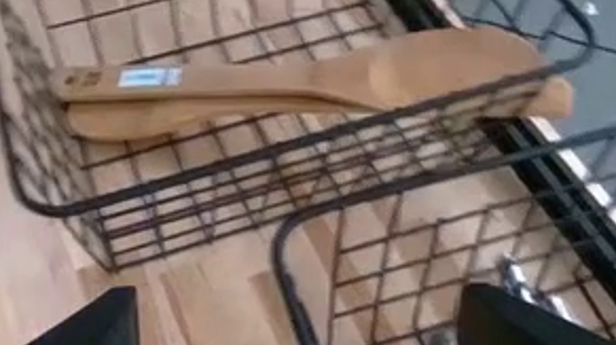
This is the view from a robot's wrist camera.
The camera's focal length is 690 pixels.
Of the two, point 477,94 and the wooden spoon at 295,87, the farther is the wooden spoon at 295,87.
The camera sees point 115,39 at a depth of 19.2 inches.
Point 138,288 has a depth from the camera of 15.1 inches.
The camera is separated from point 435,189 by 17.1 inches.
